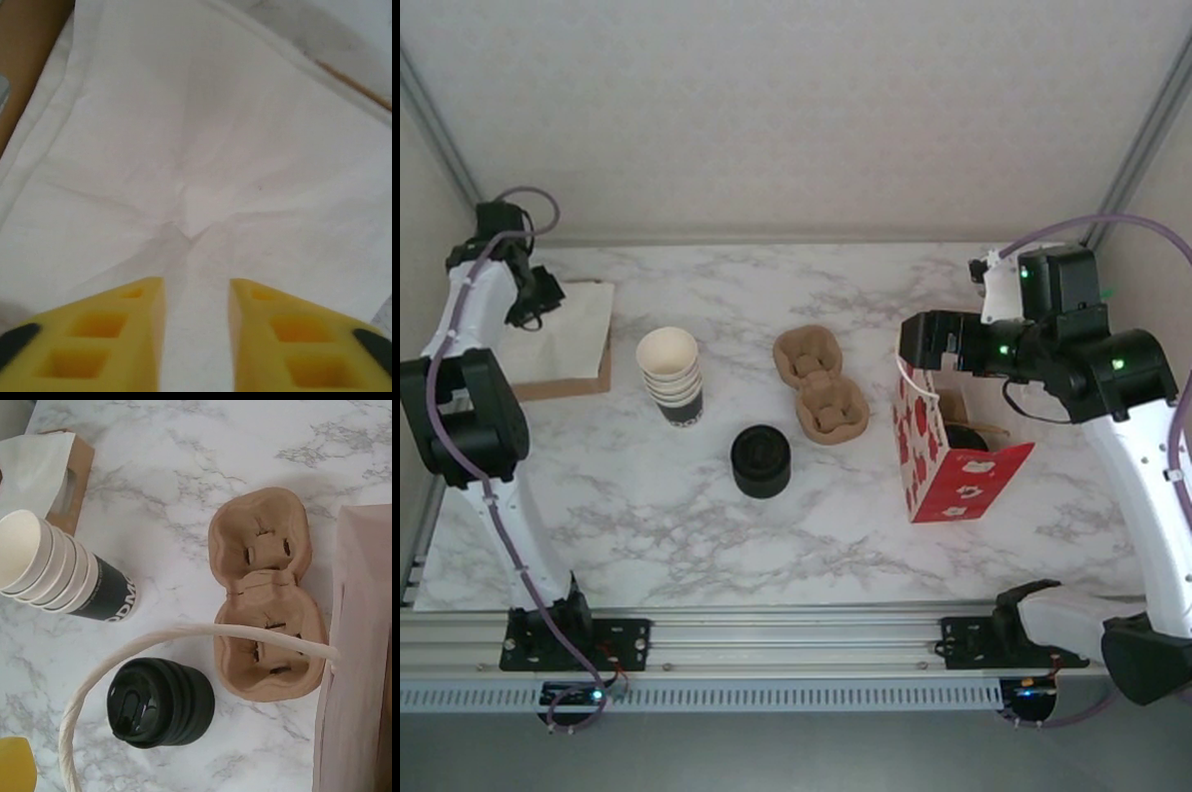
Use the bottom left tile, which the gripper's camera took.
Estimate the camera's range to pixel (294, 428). around 50.7 cm
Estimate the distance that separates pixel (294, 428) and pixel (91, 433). around 37.4 cm
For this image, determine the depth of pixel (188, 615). around 50.2 cm
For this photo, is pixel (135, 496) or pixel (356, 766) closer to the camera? pixel (356, 766)
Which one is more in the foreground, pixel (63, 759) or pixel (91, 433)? pixel (63, 759)
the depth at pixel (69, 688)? around 56.4 cm
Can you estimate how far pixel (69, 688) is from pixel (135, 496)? around 29.1 cm
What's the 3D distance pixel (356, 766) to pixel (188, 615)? around 30.3 cm
